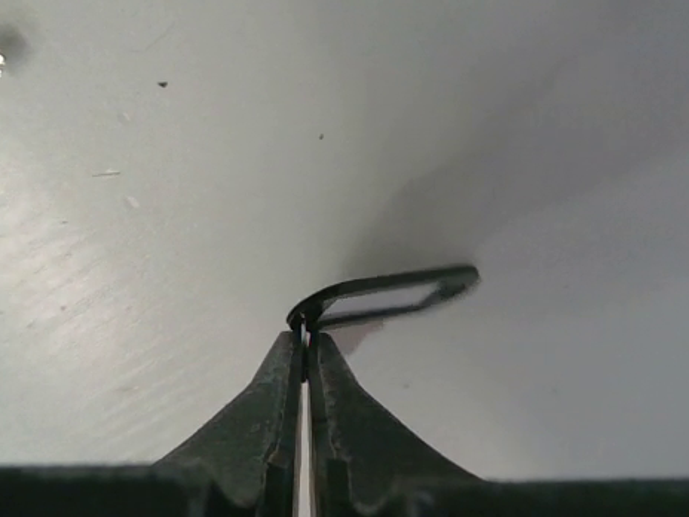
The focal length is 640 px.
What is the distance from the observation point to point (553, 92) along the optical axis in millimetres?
154

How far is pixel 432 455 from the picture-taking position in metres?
0.08

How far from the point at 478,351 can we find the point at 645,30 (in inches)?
3.54

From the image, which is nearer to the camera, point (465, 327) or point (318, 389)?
point (318, 389)

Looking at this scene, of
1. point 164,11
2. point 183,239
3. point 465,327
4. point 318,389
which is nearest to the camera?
point 318,389

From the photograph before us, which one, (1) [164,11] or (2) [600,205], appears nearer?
(1) [164,11]

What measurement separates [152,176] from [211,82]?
25mm

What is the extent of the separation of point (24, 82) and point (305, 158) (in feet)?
0.20

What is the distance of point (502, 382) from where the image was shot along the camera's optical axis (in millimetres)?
186

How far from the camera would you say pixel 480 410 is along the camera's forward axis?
0.19 meters

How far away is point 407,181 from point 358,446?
0.281 ft

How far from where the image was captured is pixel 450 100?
14.9 centimetres

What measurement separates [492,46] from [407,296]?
0.209 ft

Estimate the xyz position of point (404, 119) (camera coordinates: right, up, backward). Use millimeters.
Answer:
(14, 32, -149)

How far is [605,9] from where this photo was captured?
14.8 centimetres

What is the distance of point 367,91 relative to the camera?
5.69 inches

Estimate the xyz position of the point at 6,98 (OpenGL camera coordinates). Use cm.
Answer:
(-7.0, 3.3, -12.9)

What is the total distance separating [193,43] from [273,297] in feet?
0.21

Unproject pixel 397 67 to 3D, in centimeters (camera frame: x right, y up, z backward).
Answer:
(1.2, 4.2, -14.4)

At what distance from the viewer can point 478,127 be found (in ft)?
0.50

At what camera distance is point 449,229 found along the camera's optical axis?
0.16 meters

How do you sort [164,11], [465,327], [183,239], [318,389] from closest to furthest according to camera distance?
[318,389], [164,11], [183,239], [465,327]
